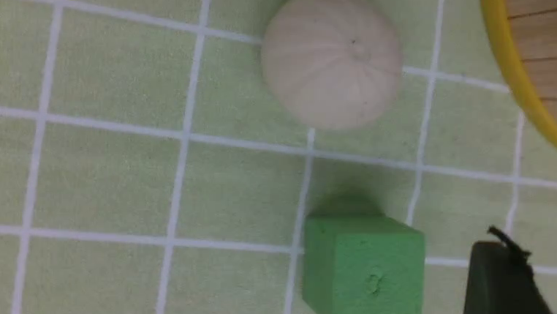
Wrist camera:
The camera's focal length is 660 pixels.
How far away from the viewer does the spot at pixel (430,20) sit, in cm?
~27.3 cm

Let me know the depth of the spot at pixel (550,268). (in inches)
~11.7 in

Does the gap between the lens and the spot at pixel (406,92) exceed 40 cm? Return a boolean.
false

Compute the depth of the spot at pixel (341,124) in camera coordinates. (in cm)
~24.3 cm

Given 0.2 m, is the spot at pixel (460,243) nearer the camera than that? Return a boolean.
false

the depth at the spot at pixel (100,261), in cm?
~24.2 cm

